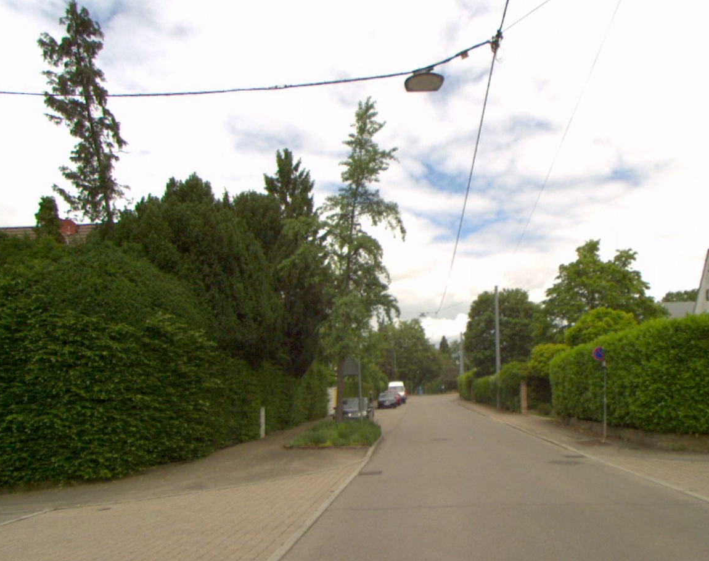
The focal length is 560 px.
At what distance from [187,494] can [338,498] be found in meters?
3.94

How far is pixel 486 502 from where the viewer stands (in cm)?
773

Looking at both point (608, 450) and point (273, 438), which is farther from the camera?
point (273, 438)

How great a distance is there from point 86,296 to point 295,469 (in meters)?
6.08

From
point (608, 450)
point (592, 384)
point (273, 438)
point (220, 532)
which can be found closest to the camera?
point (220, 532)

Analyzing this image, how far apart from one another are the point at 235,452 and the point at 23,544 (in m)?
8.64

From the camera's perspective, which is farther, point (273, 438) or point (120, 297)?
point (273, 438)

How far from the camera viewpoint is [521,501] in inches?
303

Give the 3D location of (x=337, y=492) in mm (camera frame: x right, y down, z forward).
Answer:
(-308, 3911, 9977)

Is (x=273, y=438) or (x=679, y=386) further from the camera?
(x=273, y=438)

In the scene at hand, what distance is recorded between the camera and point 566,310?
37647 millimetres

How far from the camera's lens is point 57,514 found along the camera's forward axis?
10589 millimetres

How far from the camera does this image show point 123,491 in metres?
12.3

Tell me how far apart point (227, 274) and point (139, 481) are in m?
6.61

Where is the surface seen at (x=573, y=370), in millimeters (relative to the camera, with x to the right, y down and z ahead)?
(8140, 3227, 19699)

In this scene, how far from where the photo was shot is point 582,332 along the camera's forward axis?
76.9 feet

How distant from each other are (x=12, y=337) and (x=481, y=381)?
4321cm

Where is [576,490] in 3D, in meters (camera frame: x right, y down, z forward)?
(3.67, 3.39, 8.41)

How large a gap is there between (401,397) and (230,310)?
136ft

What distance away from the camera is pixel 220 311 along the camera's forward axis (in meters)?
16.9

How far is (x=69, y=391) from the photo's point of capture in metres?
12.9

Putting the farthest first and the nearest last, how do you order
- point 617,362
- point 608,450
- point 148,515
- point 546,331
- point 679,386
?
point 546,331, point 617,362, point 608,450, point 679,386, point 148,515

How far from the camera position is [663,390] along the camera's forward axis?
1285 cm
